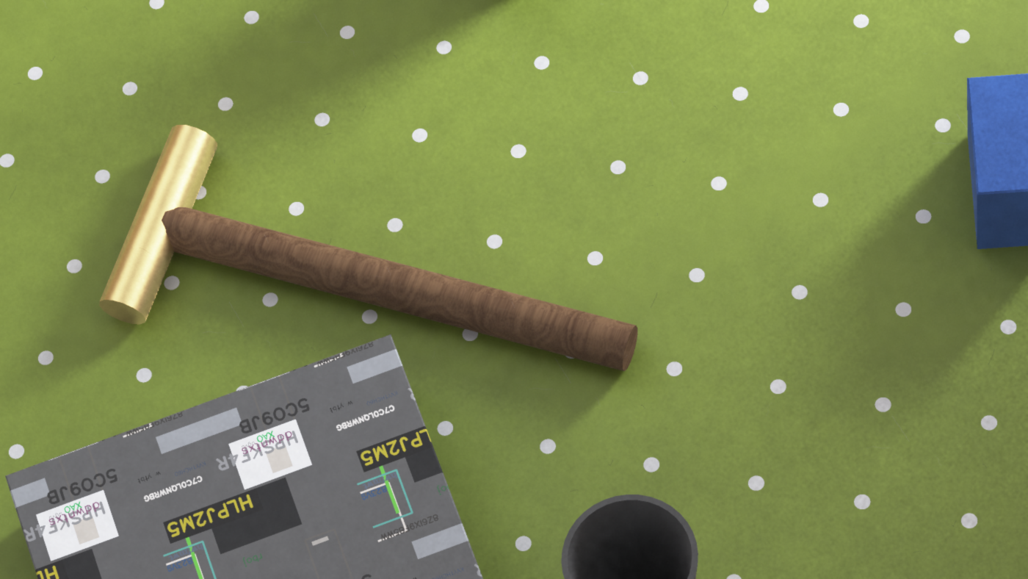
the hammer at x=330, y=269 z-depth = 2.1 meters
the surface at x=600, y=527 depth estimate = 1.9 meters
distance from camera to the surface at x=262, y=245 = 2.1 meters
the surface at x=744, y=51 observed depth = 2.1 meters
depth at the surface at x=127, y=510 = 2.0 meters
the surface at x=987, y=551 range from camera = 2.0 meters
